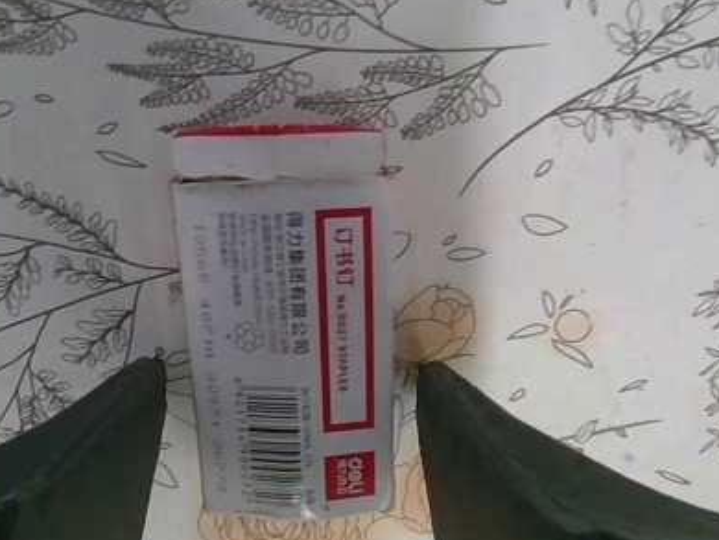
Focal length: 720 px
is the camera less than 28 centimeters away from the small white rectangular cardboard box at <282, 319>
Yes.
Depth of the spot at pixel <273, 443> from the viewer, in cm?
13.7 centimeters.
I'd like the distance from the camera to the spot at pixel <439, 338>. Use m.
0.150 meters.
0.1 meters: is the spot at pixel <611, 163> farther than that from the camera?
Yes.
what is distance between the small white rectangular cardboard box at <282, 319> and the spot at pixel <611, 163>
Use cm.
7.0 centimeters.
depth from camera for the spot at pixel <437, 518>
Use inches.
5.3 inches.
